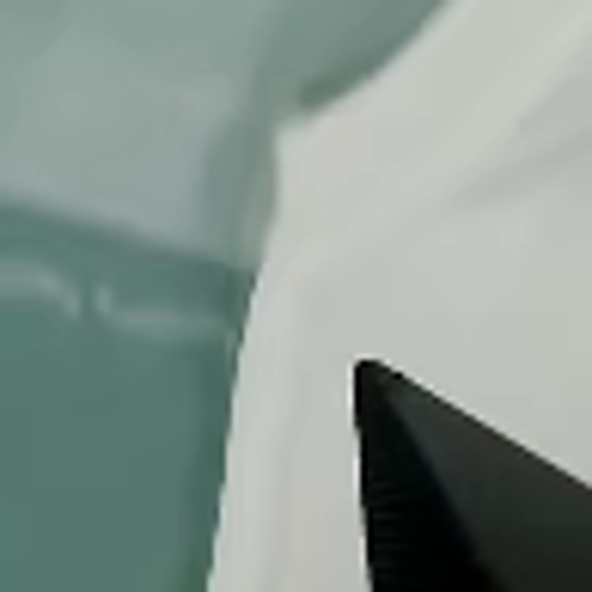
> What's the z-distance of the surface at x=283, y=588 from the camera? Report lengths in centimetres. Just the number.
35.1
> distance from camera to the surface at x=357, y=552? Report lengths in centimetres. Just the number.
34.9
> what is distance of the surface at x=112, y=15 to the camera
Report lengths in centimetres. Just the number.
28.5
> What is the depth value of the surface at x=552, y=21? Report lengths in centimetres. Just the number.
29.7
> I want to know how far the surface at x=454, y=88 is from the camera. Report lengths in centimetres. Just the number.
30.1
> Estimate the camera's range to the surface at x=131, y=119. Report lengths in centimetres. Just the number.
29.5
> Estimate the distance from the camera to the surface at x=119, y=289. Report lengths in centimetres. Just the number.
31.2
